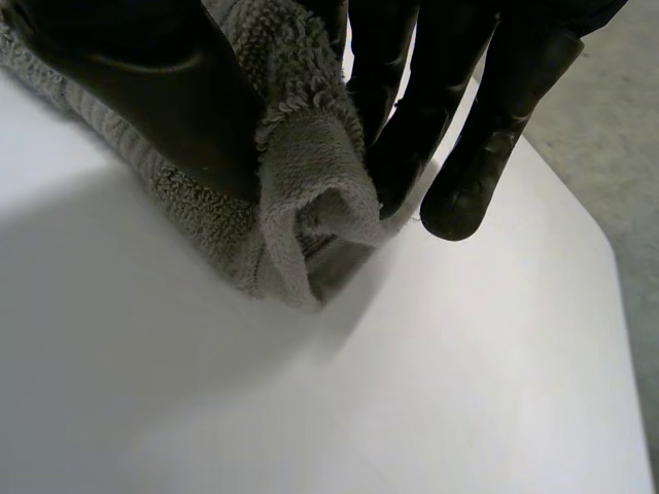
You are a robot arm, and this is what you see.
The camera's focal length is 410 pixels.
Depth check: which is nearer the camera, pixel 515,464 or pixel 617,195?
pixel 515,464
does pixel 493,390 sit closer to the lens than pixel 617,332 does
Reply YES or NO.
YES
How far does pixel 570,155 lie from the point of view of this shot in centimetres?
about 54.2 centimeters
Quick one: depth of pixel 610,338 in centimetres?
about 36.0 centimeters
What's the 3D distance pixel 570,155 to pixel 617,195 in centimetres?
about 7.9 centimeters
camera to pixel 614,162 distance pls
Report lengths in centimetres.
about 52.1 centimeters
